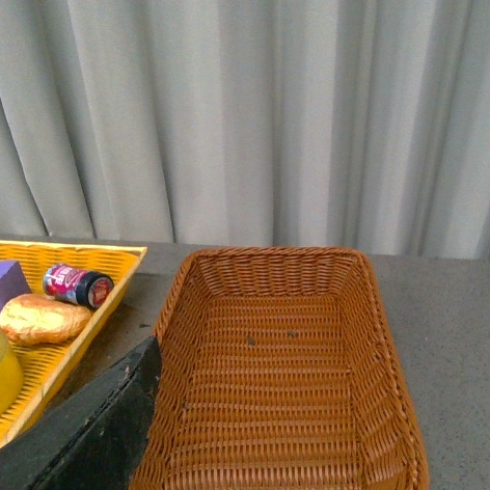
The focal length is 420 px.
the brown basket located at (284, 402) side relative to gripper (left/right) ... left
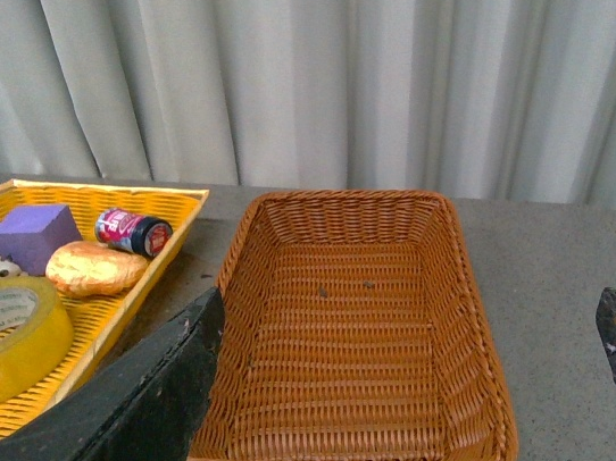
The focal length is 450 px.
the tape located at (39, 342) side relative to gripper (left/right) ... left
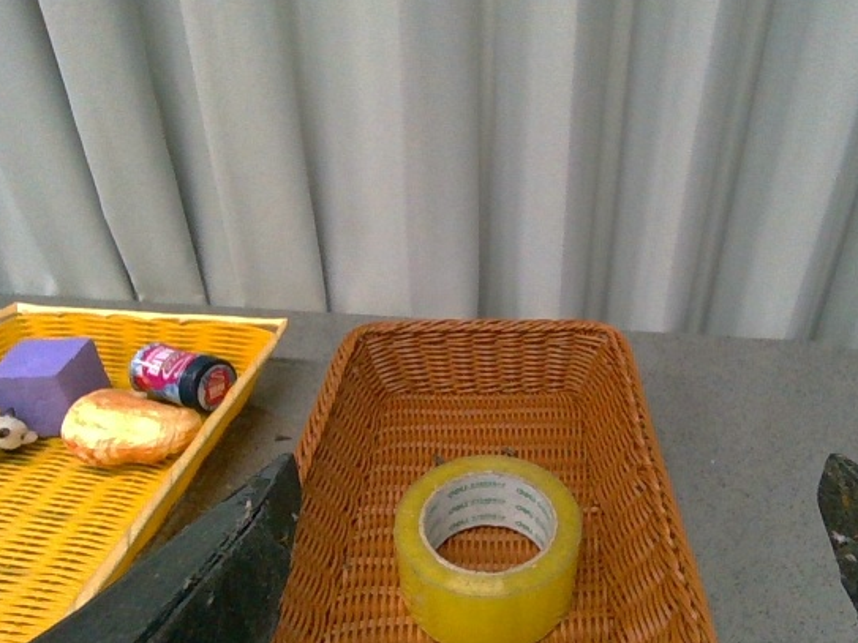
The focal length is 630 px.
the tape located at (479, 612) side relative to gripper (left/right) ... left
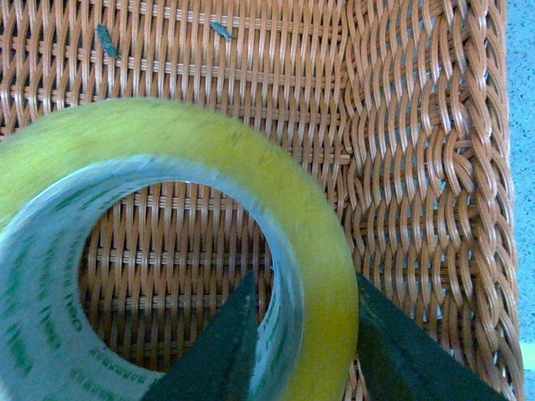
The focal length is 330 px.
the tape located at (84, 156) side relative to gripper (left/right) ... left
